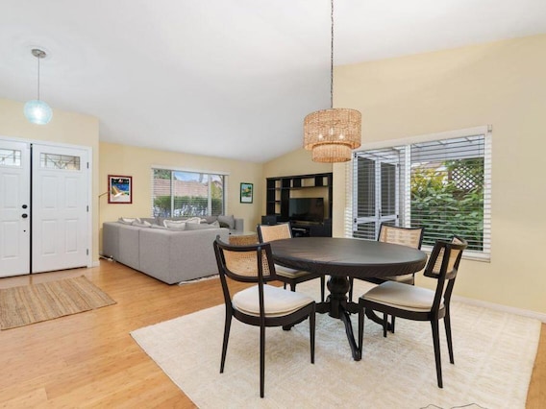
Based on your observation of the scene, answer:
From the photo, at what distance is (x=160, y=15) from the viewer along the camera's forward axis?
2604 millimetres

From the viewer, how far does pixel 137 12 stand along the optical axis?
2545 mm

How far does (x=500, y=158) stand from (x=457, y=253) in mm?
1777

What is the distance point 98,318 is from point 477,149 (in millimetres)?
4231

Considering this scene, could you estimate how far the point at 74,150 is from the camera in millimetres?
4371

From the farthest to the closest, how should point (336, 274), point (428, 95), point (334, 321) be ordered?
point (428, 95), point (334, 321), point (336, 274)

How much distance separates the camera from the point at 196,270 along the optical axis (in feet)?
12.5

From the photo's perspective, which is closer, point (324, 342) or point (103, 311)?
point (324, 342)

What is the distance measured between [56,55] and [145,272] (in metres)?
2.91

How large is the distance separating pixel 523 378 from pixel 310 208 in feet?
18.7

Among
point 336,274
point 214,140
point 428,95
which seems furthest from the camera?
point 214,140

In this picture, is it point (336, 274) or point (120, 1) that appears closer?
point (336, 274)

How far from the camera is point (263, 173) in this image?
874cm

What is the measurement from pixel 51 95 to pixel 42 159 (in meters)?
0.98

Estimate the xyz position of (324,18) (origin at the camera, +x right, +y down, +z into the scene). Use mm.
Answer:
(496, -1817, 2745)

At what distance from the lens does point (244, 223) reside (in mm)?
8119

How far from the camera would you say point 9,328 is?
2297mm

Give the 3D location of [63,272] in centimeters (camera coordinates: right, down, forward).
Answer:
(-325, 105, 418)

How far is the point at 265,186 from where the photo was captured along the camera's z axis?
872 centimetres

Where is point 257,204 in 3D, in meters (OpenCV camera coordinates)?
(-0.51, 0.02, 8.63)

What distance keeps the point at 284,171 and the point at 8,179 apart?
5.98 metres

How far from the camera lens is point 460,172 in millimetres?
3226

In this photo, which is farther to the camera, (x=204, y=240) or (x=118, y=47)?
(x=204, y=240)
